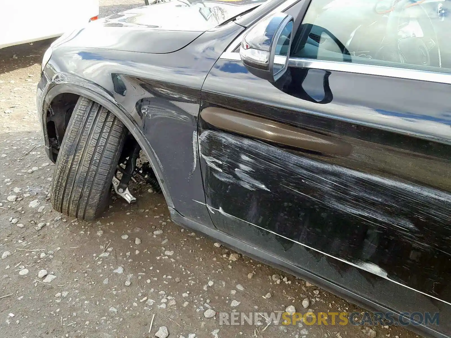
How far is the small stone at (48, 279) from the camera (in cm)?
197.6
